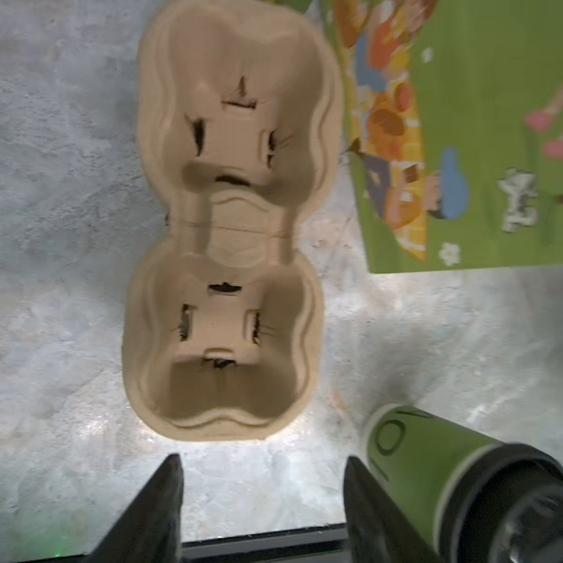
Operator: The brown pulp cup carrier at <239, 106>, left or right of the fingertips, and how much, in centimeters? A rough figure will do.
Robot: 1 left
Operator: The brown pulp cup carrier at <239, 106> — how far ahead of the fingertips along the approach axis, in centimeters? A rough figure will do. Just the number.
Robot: 16
